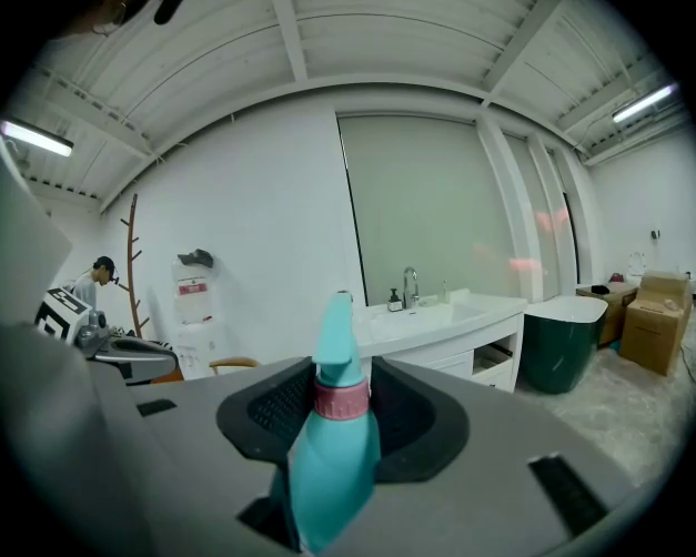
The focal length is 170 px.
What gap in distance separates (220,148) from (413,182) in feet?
5.851

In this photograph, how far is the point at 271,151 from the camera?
1.080 metres

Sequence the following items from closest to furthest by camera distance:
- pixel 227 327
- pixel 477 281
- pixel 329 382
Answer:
pixel 329 382 → pixel 227 327 → pixel 477 281

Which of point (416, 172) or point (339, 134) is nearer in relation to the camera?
point (339, 134)

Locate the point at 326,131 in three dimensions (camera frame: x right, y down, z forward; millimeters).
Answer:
(-171, -1185, 1081)

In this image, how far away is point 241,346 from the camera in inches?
42.16

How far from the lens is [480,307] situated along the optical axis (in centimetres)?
73.9

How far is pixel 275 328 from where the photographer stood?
1072 millimetres

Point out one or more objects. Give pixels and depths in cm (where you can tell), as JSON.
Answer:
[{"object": "bottle", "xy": [331, 444]}, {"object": "white vanity", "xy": [459, 324], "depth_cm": 58.5}]

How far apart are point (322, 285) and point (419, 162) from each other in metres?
1.326

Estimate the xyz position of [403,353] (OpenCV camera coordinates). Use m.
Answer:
(0.212, 0.287, 0.592)

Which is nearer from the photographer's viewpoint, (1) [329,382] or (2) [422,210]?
(1) [329,382]

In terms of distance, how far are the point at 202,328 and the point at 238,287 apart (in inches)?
14.73

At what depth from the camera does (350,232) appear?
1.076m

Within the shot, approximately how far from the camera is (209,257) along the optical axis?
1.026 meters

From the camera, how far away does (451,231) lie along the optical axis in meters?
1.209

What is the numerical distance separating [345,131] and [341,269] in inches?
50.19

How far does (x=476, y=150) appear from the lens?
123.4 cm
